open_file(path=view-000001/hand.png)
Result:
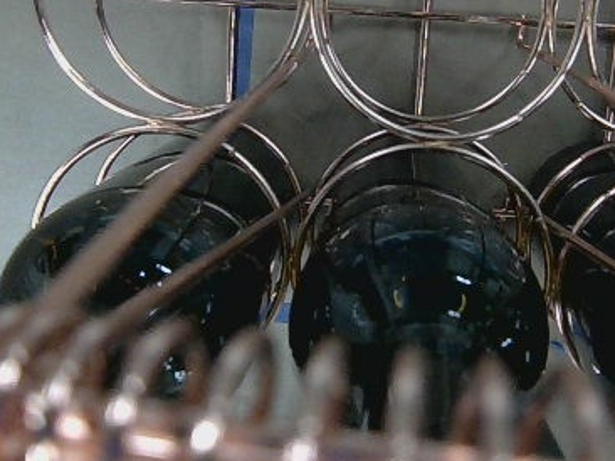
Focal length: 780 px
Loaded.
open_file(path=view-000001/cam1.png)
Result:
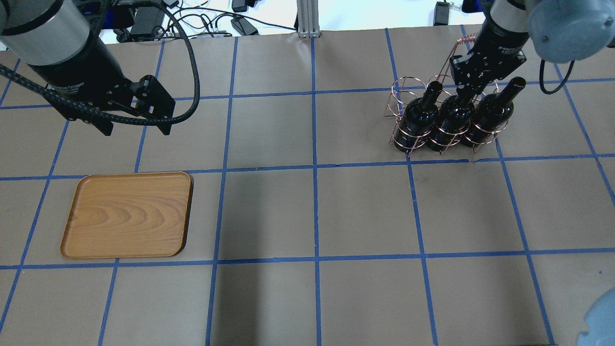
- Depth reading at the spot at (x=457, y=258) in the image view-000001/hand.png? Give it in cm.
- 20.3 cm
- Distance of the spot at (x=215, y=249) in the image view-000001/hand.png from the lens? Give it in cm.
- 21.6 cm
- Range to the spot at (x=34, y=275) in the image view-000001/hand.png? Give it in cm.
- 21.6 cm
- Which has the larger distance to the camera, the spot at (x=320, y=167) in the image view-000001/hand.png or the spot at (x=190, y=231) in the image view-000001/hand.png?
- The spot at (x=320, y=167) in the image view-000001/hand.png
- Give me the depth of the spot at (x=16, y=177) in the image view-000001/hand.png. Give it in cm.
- 37.9 cm
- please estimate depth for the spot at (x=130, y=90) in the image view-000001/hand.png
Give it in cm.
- 36.4 cm
